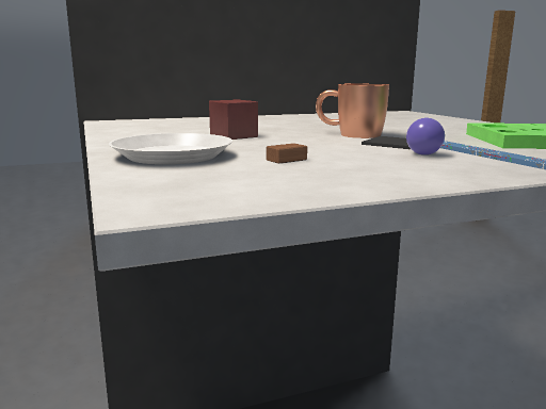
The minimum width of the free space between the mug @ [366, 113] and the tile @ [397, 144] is 1.2 centimeters.
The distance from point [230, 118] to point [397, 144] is 25.3 centimeters.
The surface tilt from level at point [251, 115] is 90°.
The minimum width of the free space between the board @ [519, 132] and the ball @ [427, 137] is 11.7 centimeters.
